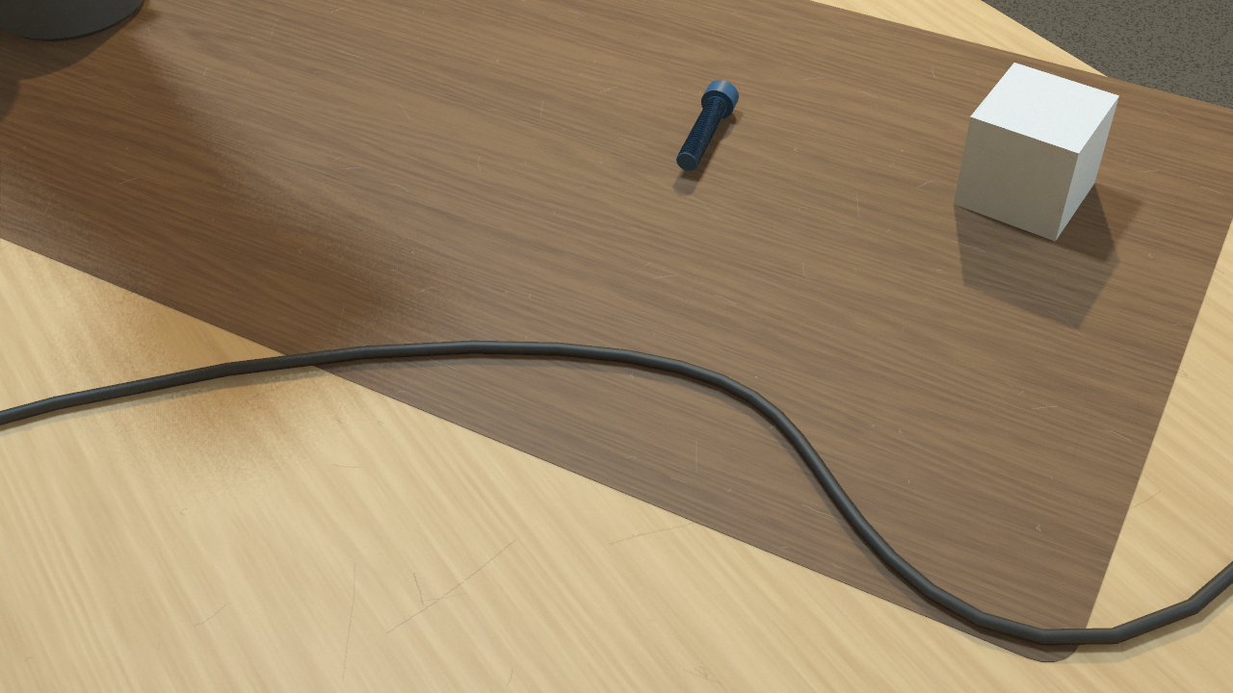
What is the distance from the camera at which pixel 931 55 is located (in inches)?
26.91

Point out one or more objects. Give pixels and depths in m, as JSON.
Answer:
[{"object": "block", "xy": [1034, 150], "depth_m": 0.564}]

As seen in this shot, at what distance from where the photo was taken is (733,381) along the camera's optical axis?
1.724 ft

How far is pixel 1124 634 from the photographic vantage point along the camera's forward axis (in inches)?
17.54

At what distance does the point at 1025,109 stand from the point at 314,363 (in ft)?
0.996

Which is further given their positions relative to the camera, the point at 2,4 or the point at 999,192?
the point at 2,4

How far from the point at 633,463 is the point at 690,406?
3.5 centimetres

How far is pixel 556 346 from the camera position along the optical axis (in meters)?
0.541

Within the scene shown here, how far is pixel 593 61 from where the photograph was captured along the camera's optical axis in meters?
0.686

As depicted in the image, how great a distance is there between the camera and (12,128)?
656 mm

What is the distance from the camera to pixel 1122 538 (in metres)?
0.478

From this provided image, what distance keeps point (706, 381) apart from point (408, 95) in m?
0.233

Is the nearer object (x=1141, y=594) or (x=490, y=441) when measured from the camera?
(x=1141, y=594)

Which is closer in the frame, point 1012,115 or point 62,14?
point 1012,115

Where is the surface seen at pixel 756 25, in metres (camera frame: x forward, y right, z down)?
(0.705, 0.070, -0.161)

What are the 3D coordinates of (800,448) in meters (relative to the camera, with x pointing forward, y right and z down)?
(0.504, 0.066, 0.036)

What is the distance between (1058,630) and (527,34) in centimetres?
40.2

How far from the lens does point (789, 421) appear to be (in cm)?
51.2
